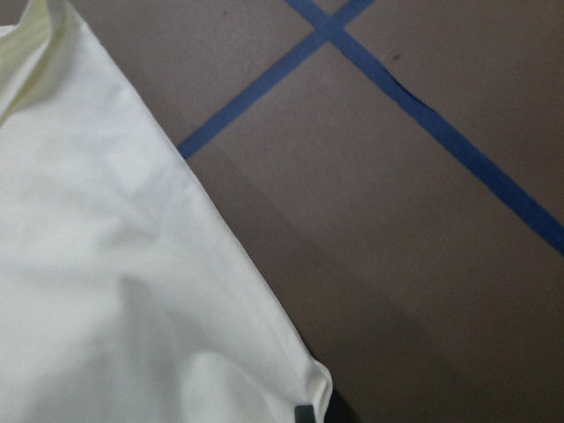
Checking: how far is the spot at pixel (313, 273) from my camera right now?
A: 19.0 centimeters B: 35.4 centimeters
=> A: 19.0 centimeters
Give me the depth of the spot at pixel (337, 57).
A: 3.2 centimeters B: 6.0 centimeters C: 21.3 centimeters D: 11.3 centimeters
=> C: 21.3 centimeters
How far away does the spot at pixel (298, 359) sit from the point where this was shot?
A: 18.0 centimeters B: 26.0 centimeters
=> A: 18.0 centimeters
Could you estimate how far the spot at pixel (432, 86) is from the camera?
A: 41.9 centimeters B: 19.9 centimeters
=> B: 19.9 centimeters
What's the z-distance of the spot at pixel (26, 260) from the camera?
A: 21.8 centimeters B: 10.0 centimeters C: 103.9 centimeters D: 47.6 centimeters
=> A: 21.8 centimeters
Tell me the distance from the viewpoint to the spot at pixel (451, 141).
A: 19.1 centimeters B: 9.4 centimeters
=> A: 19.1 centimeters
